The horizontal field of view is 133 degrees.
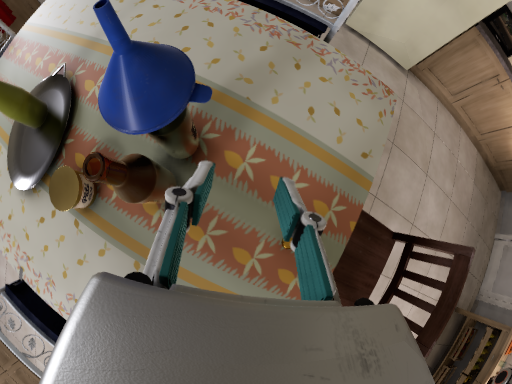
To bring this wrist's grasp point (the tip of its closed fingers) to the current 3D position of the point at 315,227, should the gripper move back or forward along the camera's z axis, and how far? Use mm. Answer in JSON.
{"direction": "back", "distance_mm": 46}

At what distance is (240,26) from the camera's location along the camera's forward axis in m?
0.47

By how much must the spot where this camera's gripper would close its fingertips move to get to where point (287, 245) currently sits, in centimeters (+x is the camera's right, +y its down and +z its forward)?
(7.5, 11.4, 28.2)

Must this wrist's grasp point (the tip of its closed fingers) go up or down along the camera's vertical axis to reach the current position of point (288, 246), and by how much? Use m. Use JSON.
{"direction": "down", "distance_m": 0.116}

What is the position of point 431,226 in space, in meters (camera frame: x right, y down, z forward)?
(1.496, 0.294, 1.441)

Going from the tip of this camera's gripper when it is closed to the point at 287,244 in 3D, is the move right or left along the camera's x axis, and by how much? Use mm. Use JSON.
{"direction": "right", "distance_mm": 75}

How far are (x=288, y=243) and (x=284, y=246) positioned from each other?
0.035 feet

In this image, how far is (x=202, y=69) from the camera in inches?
17.78

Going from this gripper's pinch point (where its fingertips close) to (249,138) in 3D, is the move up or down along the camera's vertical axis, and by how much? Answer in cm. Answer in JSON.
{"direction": "up", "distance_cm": 11.4}

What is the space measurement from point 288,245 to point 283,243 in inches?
0.47

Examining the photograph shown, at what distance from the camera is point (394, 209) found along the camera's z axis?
137.7cm

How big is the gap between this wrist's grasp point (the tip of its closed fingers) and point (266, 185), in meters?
0.29

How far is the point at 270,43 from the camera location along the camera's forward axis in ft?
1.58

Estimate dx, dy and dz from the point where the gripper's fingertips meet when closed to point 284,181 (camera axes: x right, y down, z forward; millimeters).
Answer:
(32, -9, 6)

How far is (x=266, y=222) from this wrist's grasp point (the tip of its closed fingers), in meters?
0.29

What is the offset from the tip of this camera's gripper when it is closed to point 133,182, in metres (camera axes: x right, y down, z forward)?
(-0.147, -0.012, 0.077)

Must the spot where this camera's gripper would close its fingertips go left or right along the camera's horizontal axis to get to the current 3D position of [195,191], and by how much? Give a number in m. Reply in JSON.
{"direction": "left", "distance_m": 0.030}

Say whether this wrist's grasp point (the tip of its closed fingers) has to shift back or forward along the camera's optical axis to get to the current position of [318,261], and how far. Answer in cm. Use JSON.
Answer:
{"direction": "back", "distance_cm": 7.4}

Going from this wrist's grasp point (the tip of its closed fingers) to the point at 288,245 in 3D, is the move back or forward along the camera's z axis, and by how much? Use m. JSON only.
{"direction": "forward", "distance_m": 0.282}
